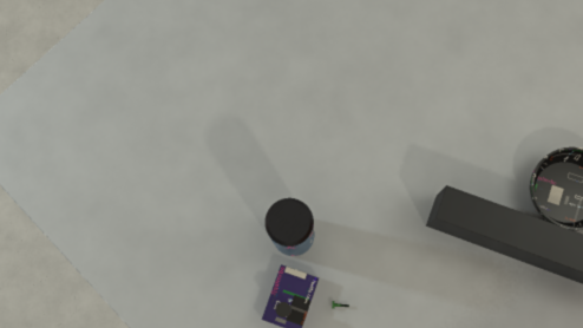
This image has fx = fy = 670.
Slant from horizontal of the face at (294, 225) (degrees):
0
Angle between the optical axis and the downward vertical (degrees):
13
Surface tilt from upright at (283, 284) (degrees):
90
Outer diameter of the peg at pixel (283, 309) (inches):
0.7
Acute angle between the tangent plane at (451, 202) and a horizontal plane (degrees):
0
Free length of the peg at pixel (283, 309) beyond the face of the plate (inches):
1.1
